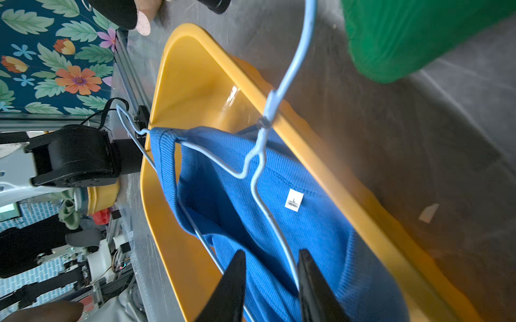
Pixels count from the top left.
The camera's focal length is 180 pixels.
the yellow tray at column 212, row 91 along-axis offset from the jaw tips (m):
0.147
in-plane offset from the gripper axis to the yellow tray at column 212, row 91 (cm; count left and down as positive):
[6.2, -6.0]
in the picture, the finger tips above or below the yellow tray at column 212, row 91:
below
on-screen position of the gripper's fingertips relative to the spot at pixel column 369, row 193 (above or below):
below
